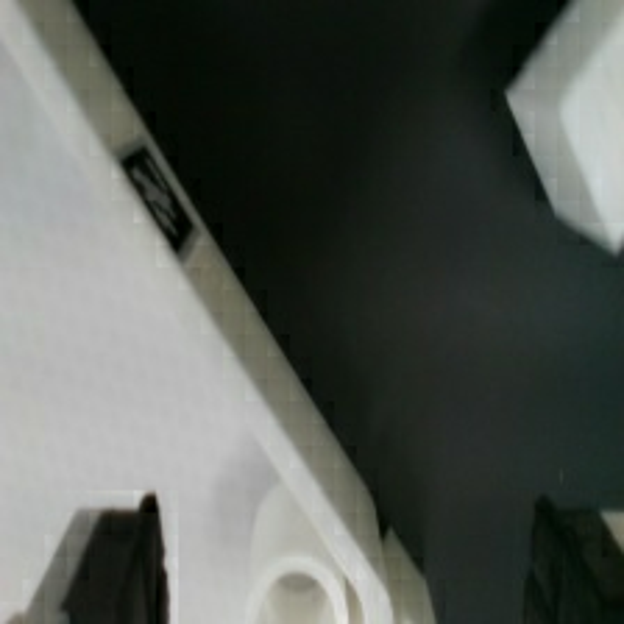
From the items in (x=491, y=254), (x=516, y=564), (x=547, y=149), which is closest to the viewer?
(x=547, y=149)

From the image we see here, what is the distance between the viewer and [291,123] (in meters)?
0.14

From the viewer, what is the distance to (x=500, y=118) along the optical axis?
0.14 m

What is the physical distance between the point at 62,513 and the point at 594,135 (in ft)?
0.60

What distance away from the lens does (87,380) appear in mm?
150

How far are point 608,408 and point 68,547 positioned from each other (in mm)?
176

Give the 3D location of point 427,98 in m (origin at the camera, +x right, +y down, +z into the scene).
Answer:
(0.036, -0.038, 0.141)

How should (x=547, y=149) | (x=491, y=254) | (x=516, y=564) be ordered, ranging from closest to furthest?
(x=547, y=149)
(x=491, y=254)
(x=516, y=564)

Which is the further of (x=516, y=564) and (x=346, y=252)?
(x=516, y=564)

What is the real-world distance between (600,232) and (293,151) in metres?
0.09

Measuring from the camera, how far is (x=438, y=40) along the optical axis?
138 mm

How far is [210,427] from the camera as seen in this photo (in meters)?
0.16

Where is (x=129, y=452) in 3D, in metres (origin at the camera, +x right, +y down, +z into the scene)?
(-0.066, 0.029, 0.155)

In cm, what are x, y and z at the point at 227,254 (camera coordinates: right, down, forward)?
(-3.0, -1.0, 14.6)

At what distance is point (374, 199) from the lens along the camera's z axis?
0.478 feet

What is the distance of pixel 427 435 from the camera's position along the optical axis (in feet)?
0.53

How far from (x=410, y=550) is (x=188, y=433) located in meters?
0.09

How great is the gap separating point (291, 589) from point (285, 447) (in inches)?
1.88

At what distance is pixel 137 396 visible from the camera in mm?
152

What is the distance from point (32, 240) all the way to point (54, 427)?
0.04 m

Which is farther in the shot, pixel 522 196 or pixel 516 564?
pixel 516 564

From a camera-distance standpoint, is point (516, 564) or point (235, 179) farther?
point (516, 564)

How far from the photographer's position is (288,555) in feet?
0.45
